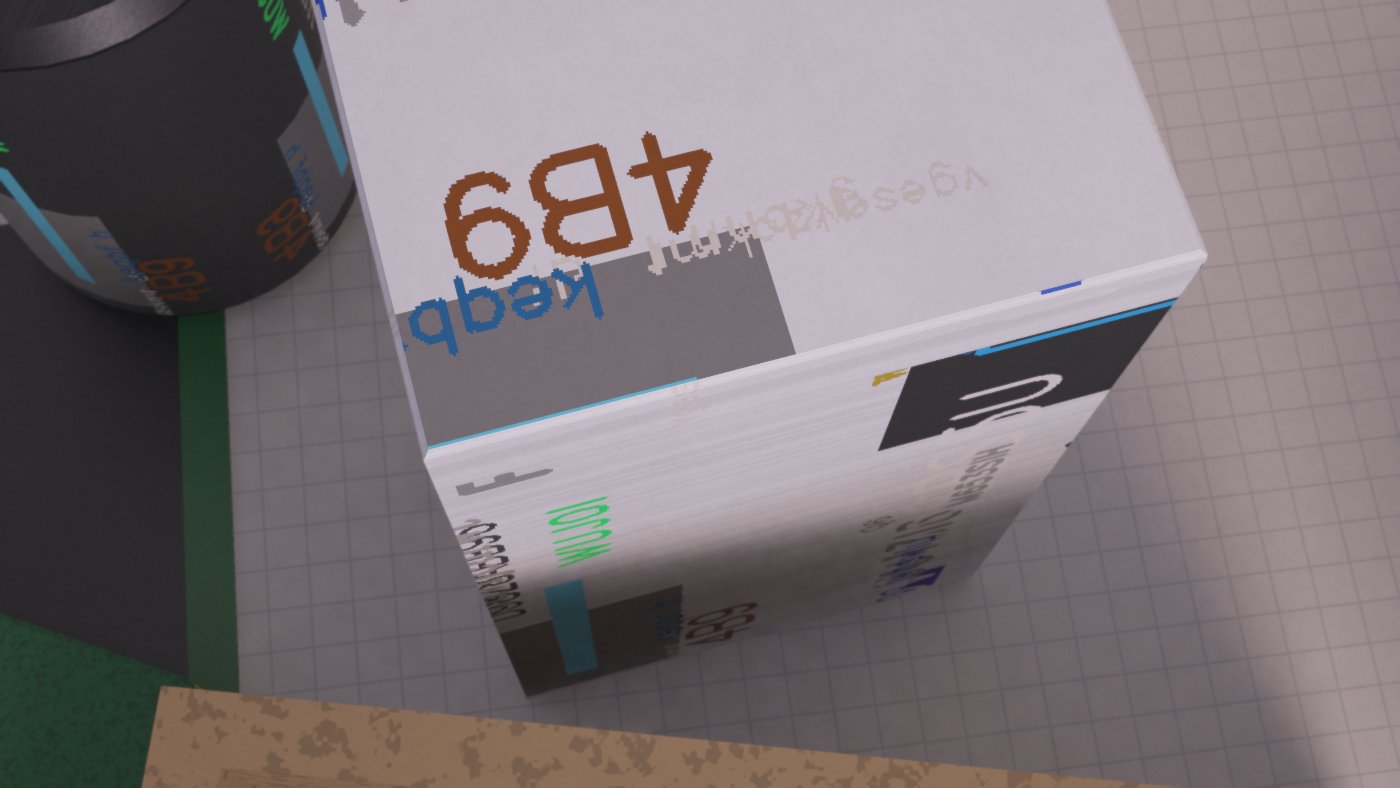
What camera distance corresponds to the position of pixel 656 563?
0.882 ft

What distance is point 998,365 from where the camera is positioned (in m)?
0.22

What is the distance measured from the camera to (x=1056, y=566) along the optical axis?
35.7cm

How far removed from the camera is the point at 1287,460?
0.36 metres

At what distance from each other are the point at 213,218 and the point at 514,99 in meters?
0.14

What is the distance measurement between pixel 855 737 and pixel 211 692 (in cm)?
15.2

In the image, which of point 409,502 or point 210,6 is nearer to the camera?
point 210,6

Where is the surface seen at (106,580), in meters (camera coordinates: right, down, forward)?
(-0.115, 0.036, 0.351)

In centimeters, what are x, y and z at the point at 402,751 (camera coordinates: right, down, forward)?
(-3.7, 4.4, 22.4)

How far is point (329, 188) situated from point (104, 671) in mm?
102

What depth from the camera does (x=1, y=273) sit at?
37.1 cm

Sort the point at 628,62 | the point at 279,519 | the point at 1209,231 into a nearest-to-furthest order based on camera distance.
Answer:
1. the point at 628,62
2. the point at 279,519
3. the point at 1209,231

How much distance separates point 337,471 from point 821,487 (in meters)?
0.14

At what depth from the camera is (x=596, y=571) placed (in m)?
0.26

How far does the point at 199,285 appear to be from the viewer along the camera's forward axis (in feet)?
1.15

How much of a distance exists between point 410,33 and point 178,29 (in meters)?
0.08

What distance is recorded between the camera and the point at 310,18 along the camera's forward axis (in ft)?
1.04

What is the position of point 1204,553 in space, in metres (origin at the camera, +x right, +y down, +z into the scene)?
(0.100, 0.032, 0.358)

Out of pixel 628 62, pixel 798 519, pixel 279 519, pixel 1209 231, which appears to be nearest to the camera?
pixel 628 62

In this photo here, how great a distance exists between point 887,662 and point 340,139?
147 mm

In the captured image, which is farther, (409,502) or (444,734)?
(409,502)

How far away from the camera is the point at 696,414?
0.20 meters
